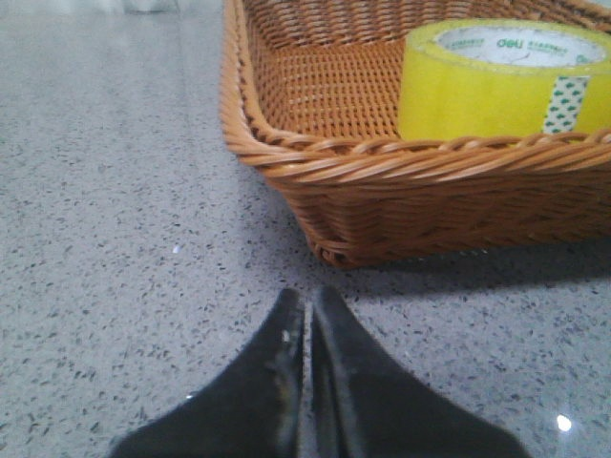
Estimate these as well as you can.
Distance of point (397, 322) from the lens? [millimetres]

174 mm.

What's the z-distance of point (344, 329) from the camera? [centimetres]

8.8 cm.

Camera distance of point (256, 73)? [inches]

9.1 in.

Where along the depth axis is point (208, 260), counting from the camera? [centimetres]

20.1 cm.

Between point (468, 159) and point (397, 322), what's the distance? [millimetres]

68 mm.

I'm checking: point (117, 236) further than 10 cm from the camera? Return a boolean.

True

